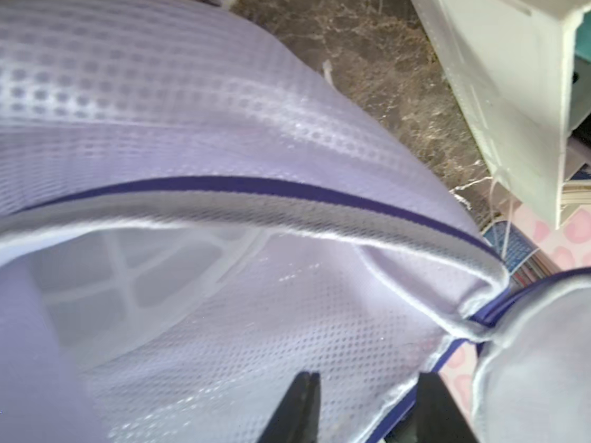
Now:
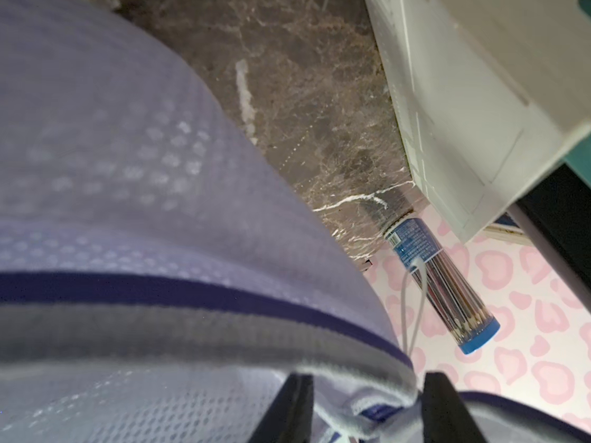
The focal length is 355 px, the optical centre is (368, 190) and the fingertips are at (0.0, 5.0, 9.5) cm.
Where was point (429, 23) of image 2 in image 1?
out of view
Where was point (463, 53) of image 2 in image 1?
[482, 0]
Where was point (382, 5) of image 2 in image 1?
out of view
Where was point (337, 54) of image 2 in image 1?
[396, 48]
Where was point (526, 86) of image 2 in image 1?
[526, 0]
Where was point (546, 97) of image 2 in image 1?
[542, 1]
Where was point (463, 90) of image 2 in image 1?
[494, 32]
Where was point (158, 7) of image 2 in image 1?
[273, 27]
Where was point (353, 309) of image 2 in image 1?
[425, 205]
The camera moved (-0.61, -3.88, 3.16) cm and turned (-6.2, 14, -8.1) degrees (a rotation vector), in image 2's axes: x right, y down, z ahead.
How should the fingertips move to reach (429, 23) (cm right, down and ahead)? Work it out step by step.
In image 1: out of view, so can't triangulate
Depth ~ 9.9 cm
Right of the camera ~ 1.7 cm
Down from the camera ~ -4.4 cm
Offset = (right, down, depth) - fingertips = (1.7, -4.4, 9.9) - (0.0, 5.0, 9.5) = (1.7, -9.4, 0.4) cm
Would the fingertips close on that exact spot? no
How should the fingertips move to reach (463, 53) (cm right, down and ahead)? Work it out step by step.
In image 1: (482, 0)
Lens distortion: small, but non-square pixels can throw off triangulation
Depth ~ 9.2 cm
Right of the camera ~ 2.5 cm
Down from the camera ~ -3.3 cm
Offset = (right, down, depth) - fingertips = (2.5, -3.3, 9.2) - (0.0, 5.0, 9.5) = (2.5, -8.3, -0.3) cm
Would the fingertips close on that exact spot? no
